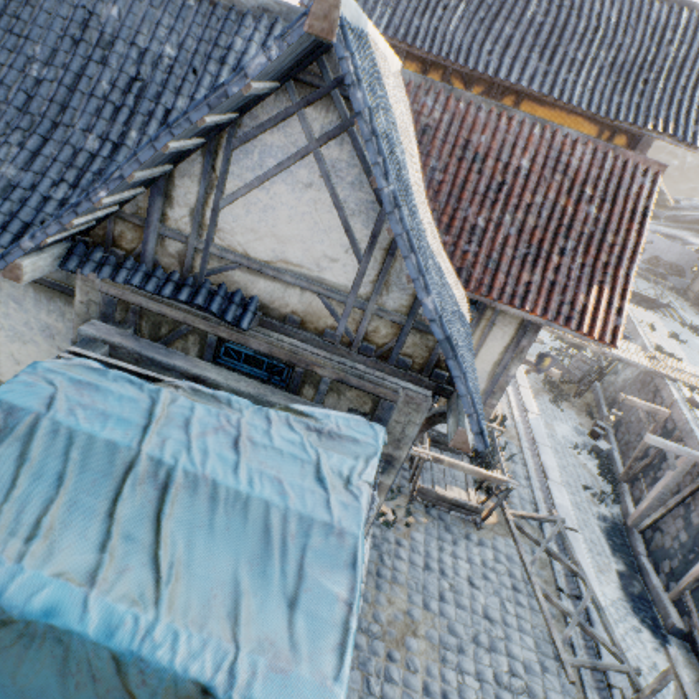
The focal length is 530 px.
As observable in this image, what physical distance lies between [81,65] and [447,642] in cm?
867

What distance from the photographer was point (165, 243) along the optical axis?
556 centimetres

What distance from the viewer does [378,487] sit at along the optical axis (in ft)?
20.2

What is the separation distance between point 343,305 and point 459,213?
218 inches

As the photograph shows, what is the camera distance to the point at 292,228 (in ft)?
17.5

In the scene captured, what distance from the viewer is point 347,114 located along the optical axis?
481 cm

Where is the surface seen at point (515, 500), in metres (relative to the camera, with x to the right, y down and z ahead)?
(3.27, 3.03, 10.60)

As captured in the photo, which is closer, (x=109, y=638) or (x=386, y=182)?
(x=109, y=638)

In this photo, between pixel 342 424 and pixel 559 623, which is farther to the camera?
pixel 559 623

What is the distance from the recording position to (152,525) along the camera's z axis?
3.55m

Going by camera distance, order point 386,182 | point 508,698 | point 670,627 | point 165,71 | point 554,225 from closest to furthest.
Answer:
point 386,182, point 165,71, point 508,698, point 554,225, point 670,627

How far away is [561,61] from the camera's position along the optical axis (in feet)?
44.5

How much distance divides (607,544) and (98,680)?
53.8 feet

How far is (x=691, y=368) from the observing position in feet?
77.1

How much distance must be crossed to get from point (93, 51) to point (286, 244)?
11.4 feet

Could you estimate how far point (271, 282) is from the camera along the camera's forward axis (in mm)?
5588

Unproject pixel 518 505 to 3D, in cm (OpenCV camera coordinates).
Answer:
(330, 310, 1049)

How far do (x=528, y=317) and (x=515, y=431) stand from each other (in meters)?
4.17

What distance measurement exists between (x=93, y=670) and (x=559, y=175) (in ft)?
35.7

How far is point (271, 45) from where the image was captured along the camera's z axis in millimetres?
3933

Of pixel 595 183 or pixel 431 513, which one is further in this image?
pixel 595 183

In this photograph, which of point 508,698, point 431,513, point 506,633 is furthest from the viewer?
point 431,513

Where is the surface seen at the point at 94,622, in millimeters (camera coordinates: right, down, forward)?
(-1385, 1482, 2720)
